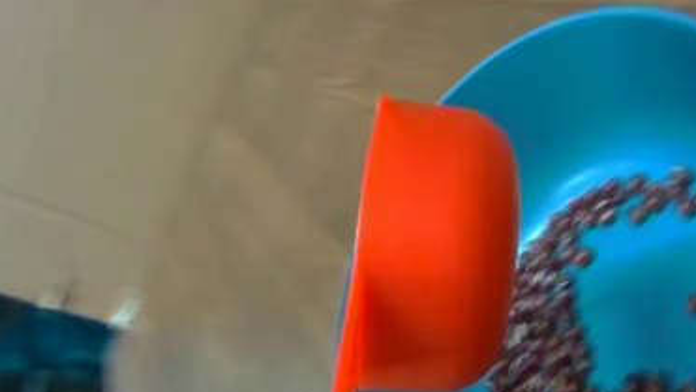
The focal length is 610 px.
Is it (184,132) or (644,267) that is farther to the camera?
(184,132)

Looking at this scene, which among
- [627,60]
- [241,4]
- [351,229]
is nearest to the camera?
[627,60]

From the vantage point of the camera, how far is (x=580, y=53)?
0.651ft

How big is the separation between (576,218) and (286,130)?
459mm

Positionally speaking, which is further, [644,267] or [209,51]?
[209,51]

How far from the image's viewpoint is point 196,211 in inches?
33.07

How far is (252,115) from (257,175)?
0.128 meters

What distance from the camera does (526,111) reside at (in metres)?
0.229

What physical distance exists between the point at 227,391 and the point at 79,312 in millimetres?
519

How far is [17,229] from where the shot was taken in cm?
89.3

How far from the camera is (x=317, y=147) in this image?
22.76 inches

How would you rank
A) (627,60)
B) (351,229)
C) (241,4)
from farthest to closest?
(241,4) > (351,229) > (627,60)

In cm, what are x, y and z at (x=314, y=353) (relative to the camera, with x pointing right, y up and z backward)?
(-2.5, -11.7, -44.8)

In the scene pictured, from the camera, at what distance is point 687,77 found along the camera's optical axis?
177 mm

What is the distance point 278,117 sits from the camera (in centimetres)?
69.9

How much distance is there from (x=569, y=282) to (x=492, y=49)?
21.8 centimetres

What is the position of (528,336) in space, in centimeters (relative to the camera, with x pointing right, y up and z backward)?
(6.9, -5.4, -23.1)

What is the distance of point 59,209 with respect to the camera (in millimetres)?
901

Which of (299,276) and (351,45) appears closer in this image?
(299,276)

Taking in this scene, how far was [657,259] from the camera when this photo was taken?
20.6 centimetres

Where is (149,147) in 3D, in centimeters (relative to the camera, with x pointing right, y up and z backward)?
(-29.4, 7.1, -91.0)

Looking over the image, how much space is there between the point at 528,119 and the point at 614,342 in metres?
0.087

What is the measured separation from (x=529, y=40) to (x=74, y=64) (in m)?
0.775
